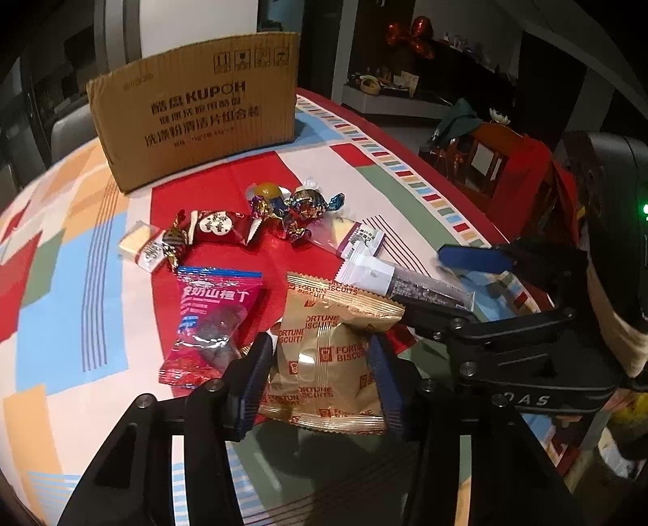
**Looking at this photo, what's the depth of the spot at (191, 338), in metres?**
0.117 metres

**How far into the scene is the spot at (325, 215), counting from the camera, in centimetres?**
19.9 centimetres

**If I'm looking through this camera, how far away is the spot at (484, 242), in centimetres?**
22.0 centimetres

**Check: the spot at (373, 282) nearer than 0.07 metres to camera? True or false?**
false

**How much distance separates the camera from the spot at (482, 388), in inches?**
2.8 inches

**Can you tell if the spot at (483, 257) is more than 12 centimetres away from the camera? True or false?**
true

